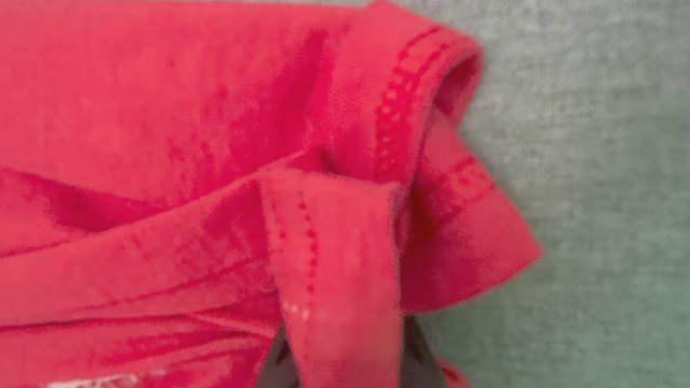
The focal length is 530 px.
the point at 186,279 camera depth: 97 mm.
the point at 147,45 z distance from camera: 97 mm.
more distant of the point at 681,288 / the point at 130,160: The point at 130,160.
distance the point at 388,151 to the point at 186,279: 46 mm.
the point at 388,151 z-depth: 80 mm.
